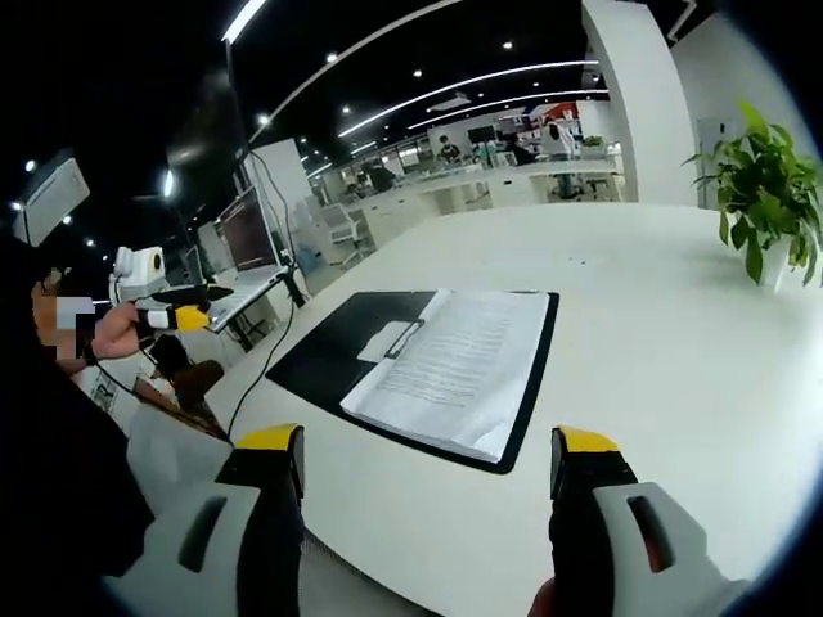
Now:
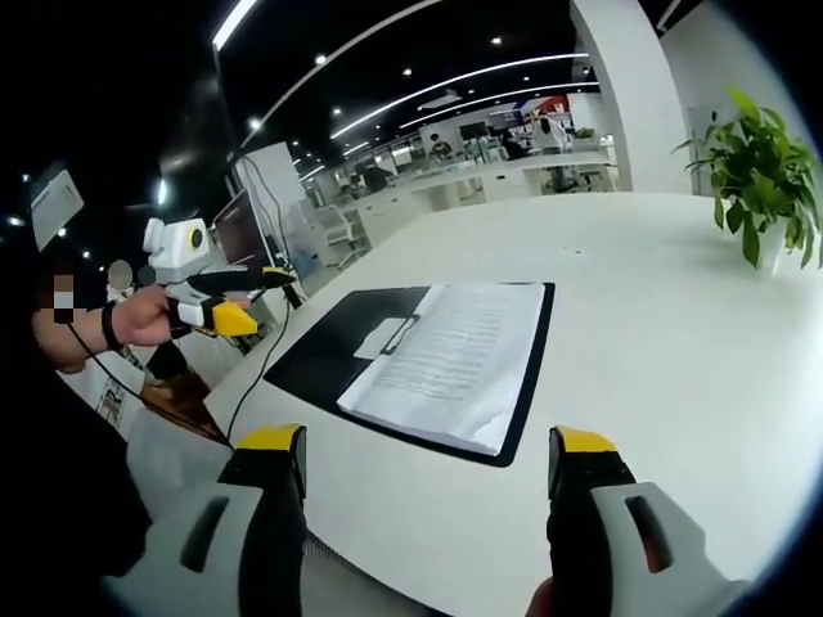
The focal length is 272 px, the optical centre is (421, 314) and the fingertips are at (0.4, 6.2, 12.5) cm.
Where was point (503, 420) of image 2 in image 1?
[504, 429]
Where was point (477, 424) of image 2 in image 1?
[479, 432]
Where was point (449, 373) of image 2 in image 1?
[452, 380]
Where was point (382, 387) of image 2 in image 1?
[385, 391]
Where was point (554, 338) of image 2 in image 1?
[558, 349]
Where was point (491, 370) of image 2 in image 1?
[494, 379]
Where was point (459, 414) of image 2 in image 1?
[461, 421]
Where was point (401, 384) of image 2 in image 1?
[405, 389]
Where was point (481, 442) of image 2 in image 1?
[482, 450]
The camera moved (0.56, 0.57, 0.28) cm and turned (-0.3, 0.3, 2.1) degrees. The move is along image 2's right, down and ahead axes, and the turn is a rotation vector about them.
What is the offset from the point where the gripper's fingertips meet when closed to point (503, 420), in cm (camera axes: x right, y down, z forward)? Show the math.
Same point in image 1: (504, 429)
Lens distortion: small
Corrected for the turn = (504, 429) rotated by (0.3, -0.3, -2.1) degrees = (506, 424)
Disparity in y = 424 - 420 = 4 px, too small to triangulate
Estimated depth: about 24.0 cm
Right of the camera: about 7.9 cm
Down from the camera: about 10.2 cm
From the fingertips = (right, down, depth) - fingertips = (7.9, 10.2, 24.0) - (0.4, 6.2, 12.5) = (7.5, 4.0, 11.5) cm
Between the fingers? no
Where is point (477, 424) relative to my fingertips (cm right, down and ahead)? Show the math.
Same point in image 1: (479, 432)
Lens distortion: small
Corrected for the turn = (479, 432) rotated by (0.3, -0.3, -2.1) degrees = (482, 428)
Disparity in x = 482 - 477 = 5 px, too small to triangulate
Estimated depth: about 24.1 cm
Right of the camera: about 5.3 cm
Down from the camera: about 10.5 cm
From the fingertips = (right, down, depth) - fingertips = (5.3, 10.5, 24.1) - (0.4, 6.2, 12.5) = (4.9, 4.3, 11.6) cm
Between the fingers? no
